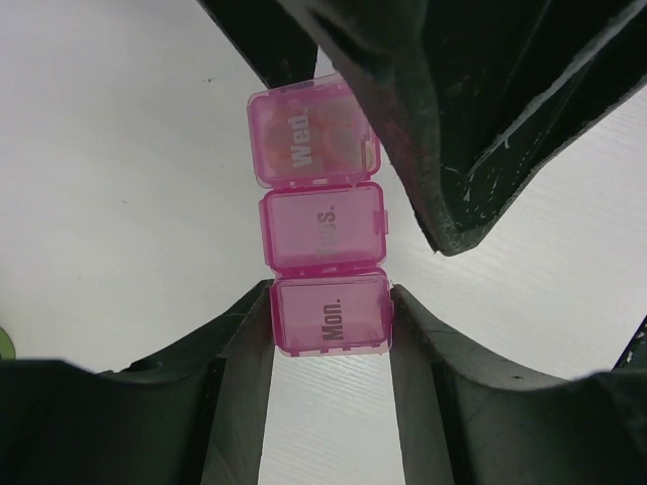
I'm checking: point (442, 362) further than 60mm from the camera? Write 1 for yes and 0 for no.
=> 1
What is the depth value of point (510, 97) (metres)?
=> about 0.060m
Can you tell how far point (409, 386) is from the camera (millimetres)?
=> about 103mm
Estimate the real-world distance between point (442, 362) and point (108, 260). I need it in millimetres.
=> about 230mm
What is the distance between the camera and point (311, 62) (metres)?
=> about 0.143m
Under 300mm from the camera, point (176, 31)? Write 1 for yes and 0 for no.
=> 1
